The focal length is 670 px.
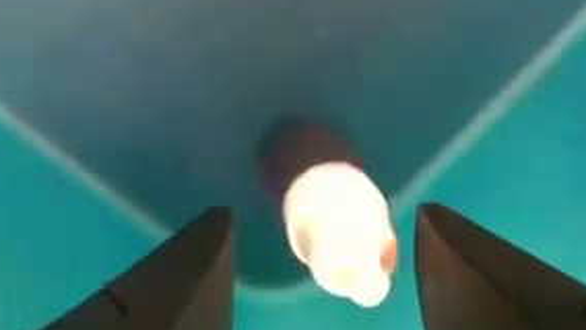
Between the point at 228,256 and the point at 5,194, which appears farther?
the point at 5,194

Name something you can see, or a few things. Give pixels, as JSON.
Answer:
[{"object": "whitish cap", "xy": [339, 223]}]

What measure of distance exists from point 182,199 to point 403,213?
1.94 inches

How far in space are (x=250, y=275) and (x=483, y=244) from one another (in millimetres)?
74

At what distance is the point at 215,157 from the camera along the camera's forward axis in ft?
0.459

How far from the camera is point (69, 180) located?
13.2 cm

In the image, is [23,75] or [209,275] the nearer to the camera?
[209,275]

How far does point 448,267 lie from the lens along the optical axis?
0.089 m

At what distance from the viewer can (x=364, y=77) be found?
0.139m

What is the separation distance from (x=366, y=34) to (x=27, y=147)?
0.233 feet

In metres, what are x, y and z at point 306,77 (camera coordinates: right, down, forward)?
(0.003, -0.018, 0.137)

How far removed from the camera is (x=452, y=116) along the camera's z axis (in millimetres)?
147

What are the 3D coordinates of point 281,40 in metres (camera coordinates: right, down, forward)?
(-0.002, -0.025, 0.133)

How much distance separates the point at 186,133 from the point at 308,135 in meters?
0.026

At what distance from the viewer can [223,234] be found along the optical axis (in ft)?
0.311

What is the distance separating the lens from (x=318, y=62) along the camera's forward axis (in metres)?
0.136

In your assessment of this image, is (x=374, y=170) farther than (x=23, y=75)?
Yes

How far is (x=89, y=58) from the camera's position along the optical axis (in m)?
0.127
